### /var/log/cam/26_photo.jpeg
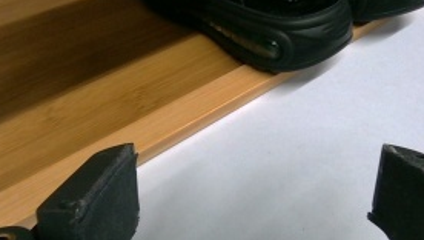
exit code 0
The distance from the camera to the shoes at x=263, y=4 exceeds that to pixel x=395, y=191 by 112 millimetres.
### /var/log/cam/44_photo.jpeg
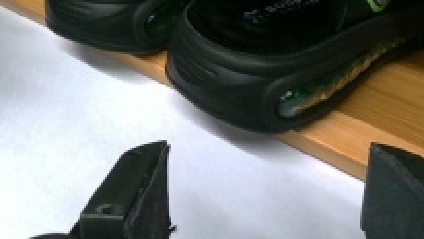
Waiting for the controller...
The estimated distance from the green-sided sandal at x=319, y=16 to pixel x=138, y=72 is 94 millimetres.
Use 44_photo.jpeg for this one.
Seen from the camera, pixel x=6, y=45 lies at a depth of 242 millimetres.
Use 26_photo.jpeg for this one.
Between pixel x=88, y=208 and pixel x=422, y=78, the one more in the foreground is pixel x=88, y=208.
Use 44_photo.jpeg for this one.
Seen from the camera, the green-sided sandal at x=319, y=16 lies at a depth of 171 millimetres.
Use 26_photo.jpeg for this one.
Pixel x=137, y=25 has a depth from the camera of 245 millimetres.
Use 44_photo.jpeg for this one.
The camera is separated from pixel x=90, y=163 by 180 millimetres.
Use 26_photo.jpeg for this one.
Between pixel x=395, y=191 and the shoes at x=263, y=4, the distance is 143 millimetres.
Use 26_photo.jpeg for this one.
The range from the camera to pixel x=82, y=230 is 66 millimetres.
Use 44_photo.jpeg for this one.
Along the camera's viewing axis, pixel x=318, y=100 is 162 millimetres out.
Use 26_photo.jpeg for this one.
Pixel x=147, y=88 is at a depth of 201 millimetres.
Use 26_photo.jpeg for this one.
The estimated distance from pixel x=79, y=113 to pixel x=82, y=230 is 136 millimetres.
